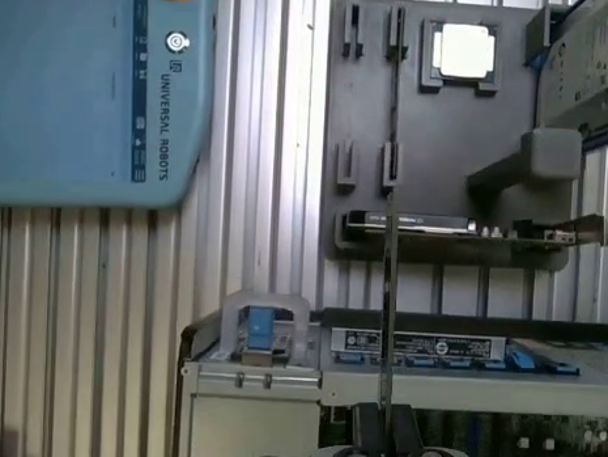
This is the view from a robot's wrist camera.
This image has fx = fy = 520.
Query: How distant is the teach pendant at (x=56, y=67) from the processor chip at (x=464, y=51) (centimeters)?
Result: 32 centimeters
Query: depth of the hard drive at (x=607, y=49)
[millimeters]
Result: Around 319 millimeters.
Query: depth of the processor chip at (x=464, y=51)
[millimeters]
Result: I'd estimate 414 millimeters.
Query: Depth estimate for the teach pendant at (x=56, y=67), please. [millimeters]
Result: Approximately 412 millimeters.
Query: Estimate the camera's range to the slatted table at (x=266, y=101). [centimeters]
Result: Its depth is about 44 centimeters.
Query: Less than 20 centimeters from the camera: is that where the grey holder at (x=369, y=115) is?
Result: no
